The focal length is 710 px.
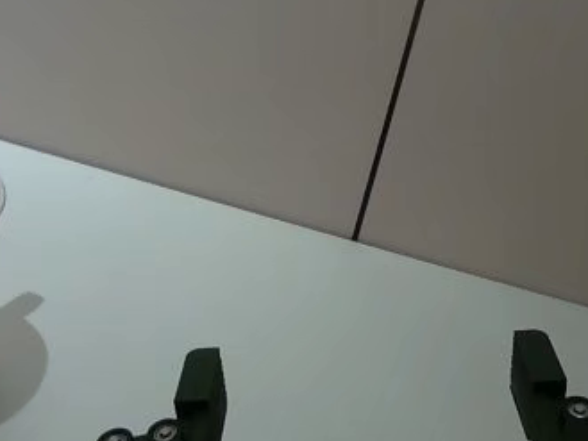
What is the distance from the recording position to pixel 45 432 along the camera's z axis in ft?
1.20

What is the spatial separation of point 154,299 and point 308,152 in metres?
0.14

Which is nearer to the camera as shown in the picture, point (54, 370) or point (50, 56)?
point (54, 370)

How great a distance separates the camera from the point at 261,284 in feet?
1.55

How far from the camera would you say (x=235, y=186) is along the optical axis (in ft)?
1.72

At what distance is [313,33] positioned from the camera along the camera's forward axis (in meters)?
0.44

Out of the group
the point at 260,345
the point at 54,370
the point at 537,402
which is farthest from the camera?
the point at 260,345

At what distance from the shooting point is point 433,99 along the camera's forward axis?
446 millimetres

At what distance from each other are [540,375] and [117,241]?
365 mm

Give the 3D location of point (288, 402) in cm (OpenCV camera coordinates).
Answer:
(-0.2, 10.1, 40.6)

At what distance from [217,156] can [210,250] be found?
0.232ft

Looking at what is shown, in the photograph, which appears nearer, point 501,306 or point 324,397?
point 324,397

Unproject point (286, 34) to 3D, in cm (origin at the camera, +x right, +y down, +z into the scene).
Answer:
(-0.4, -12.0, 44.8)

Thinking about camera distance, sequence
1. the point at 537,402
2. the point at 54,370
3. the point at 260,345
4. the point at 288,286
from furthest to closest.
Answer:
1. the point at 288,286
2. the point at 260,345
3. the point at 54,370
4. the point at 537,402

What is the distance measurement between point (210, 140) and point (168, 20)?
3.53 inches

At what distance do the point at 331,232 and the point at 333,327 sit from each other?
0.09 m

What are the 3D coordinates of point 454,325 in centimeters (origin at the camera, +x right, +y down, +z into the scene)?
(10.9, 7.1, 47.6)

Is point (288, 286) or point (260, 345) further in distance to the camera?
point (288, 286)

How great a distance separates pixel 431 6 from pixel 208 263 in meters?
0.22

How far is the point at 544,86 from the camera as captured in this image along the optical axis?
0.42 m

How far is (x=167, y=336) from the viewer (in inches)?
16.70

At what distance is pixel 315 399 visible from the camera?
1.348ft

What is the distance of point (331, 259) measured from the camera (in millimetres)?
506
